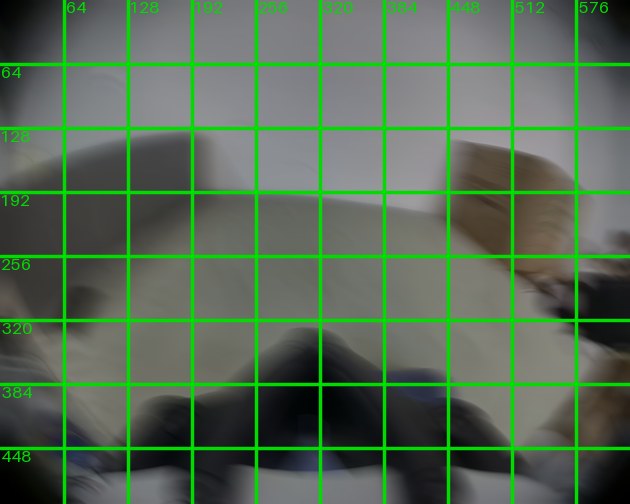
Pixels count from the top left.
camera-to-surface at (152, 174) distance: 60.6 cm
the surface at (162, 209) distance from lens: 71.1 cm
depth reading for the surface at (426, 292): 46.9 cm
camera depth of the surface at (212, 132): 93.8 cm
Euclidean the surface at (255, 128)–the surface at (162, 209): 63.4 cm
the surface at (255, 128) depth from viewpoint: 93.9 cm
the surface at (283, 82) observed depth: 80.7 cm
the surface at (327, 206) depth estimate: 99.3 cm
